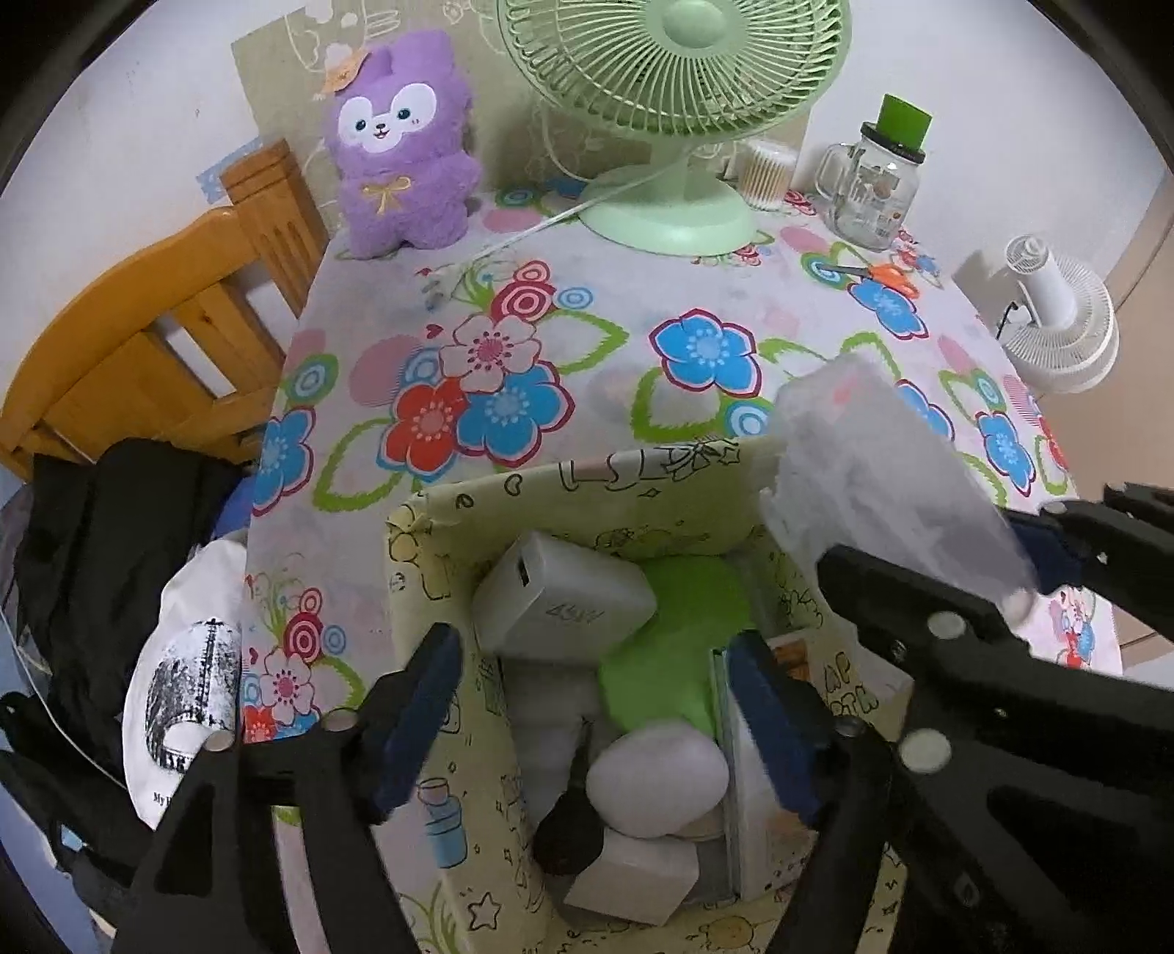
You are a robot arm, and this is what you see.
**From this vantage point, how far off is the fabric storage box? In cm, please. Format: JSON**
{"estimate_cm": 14.0}

**In the real world, how wide is the white charger block? In cm, please. Format: JSON**
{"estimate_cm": 6.3}

**For the desk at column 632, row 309 and the white charger block, which is farther from the camera? Format: JSON**
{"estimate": "desk"}

